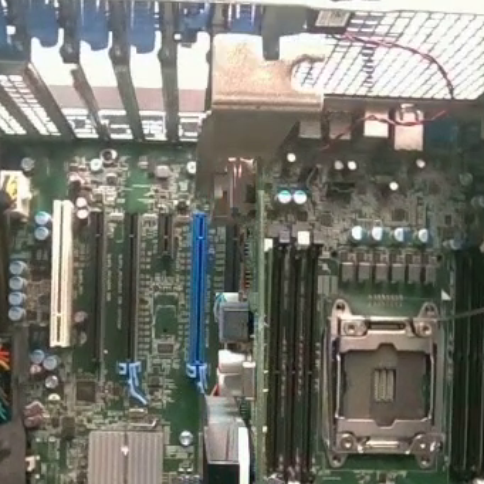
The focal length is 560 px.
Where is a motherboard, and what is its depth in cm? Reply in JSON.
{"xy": [341, 297], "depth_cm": 34.4}
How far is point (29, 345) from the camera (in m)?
0.335
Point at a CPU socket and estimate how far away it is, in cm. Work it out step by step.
Location: (379, 358)
Opposite edges: (383, 317), (383, 453)
Size in pixels = 453 - 317 = 136 px
Actual size ≈ 8.3 cm
Distance from the camera = focal length * actual size / size in pixels = 560 * 8.3 / 136 = 34.2 cm
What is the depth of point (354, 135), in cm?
32.8
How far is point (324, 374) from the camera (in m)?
0.342
